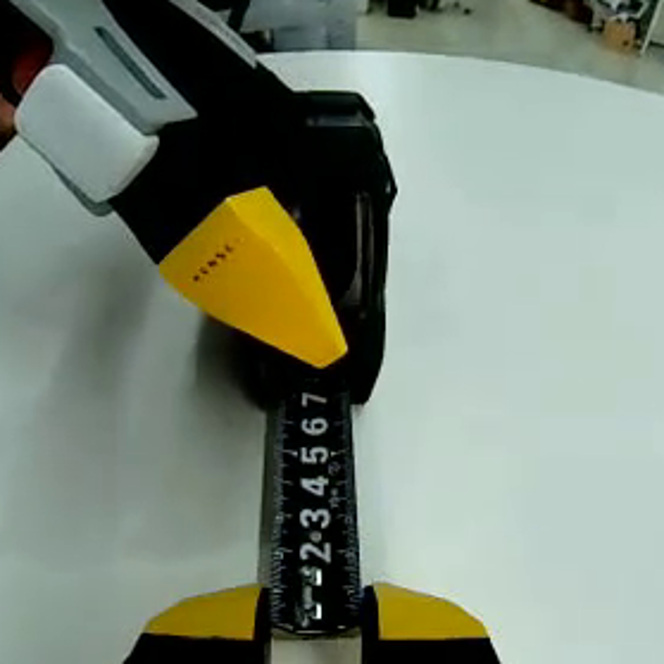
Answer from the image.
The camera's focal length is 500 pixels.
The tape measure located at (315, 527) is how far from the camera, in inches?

4.7

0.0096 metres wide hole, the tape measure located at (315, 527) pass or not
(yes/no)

No.

